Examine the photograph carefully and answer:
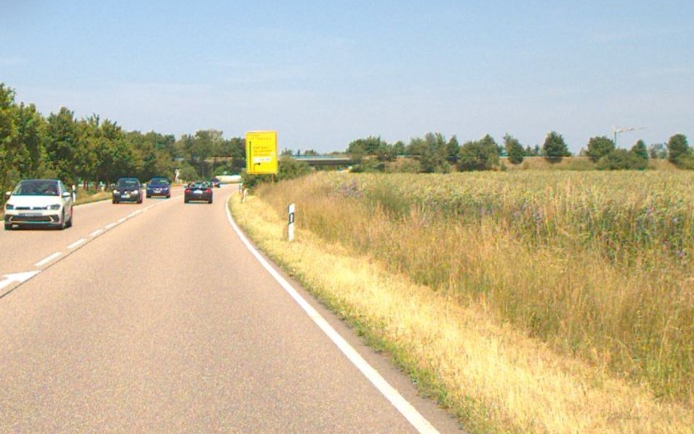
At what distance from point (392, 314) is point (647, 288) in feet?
10.1

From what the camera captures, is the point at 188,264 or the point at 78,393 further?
the point at 188,264

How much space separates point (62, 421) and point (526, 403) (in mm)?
3006

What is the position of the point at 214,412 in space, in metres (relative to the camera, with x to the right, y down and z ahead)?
(-0.89, 1.24, 8.60)

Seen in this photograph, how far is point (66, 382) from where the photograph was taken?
380 inches

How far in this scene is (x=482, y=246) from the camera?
19.0 meters

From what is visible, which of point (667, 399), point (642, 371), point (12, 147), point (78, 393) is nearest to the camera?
point (78, 393)

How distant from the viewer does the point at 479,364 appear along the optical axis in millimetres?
10591

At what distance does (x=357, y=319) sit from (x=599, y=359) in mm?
2717

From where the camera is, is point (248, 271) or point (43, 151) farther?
point (43, 151)

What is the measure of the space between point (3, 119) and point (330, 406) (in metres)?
52.5

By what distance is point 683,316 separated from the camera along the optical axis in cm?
1180

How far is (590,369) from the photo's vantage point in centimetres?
1213

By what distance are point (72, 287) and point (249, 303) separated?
335cm

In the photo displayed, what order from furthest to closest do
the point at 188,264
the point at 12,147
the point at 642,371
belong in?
1. the point at 12,147
2. the point at 188,264
3. the point at 642,371

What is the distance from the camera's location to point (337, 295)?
17.2m

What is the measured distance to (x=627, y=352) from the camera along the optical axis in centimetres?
1223

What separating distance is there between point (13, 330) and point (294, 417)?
5283 millimetres

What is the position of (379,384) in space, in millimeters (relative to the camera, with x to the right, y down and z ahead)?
(240, 1215, 9978)

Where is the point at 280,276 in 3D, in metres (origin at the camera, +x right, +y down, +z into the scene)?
(-1.06, 0.90, 20.59)

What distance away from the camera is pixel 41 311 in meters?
14.7

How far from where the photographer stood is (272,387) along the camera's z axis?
383 inches
